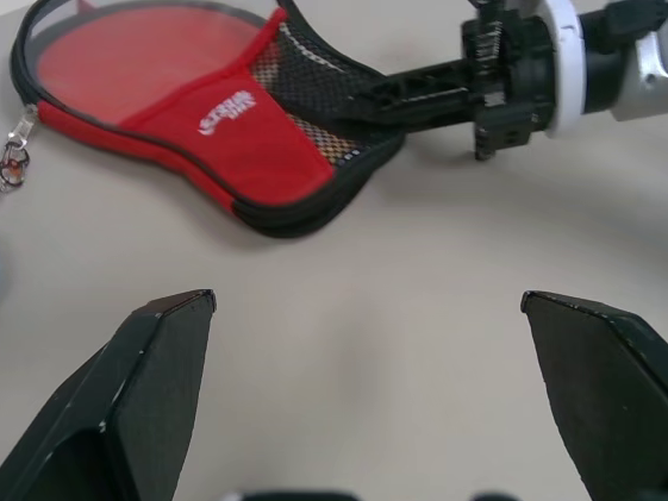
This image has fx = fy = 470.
[request] Find the distance between the spot at pixel (153, 349) and the camera. In meters, please.
[reply] 0.07 m.
[request] what is distance of the spot at pixel (220, 239) to the camera
In meters, please.
[reply] 0.24 m.
[request] Compare the spot at pixel (455, 123) with the spot at pixel (125, 392): which one is closer to the camera?
[reply] The spot at pixel (125, 392).
[request] please estimate depth for the spot at pixel (2, 226)
In meters, please.
[reply] 0.23 m.
